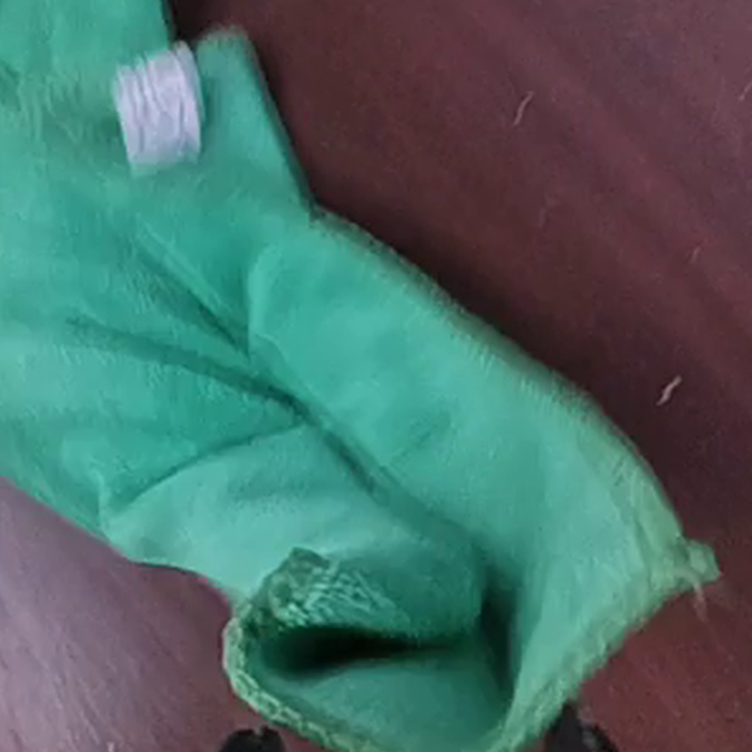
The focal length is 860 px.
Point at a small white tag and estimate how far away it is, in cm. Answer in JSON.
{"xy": [155, 92], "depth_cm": 25.0}
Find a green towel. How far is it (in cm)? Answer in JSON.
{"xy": [206, 370], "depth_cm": 25.1}
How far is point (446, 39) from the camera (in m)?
0.299
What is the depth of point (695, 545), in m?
0.254
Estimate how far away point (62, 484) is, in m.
0.245
